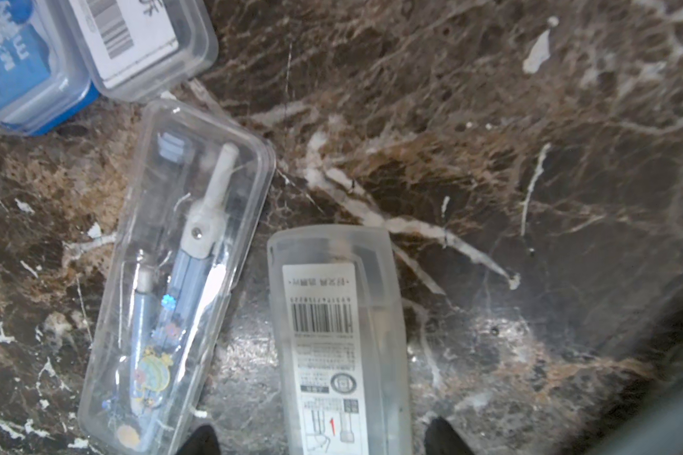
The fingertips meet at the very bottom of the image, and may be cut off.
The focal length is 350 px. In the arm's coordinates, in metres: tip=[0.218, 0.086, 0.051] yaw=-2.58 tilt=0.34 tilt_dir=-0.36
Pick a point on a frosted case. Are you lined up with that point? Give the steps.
Frosted case: pixel (342, 337)
Where the gripper would land: (337, 386)
Offset right in the picture ≈ 0.001 m
Offset up in the picture ≈ 0.017 m
Picture right, in the arm's axes = (cos(yaw), sin(yaw)) = (cos(-2.58), sin(-2.58)) = (-0.846, -0.533)
Picture up, in the arm's axes = (-sin(yaw), cos(yaw)) = (0.533, -0.846)
Move = offset right * picture right + offset up * picture up = 0.001 * (-0.846, -0.533) + 0.017 * (0.533, -0.846) = (0.008, -0.015) m
New position = tip + move = (0.218, 0.086) + (0.008, -0.015) = (0.226, 0.071) m
Length of the move = sqrt(0.008^2 + (-0.015)^2) = 0.017 m
Lined up (within 0.02 m)? 0.017 < 0.02, so yes
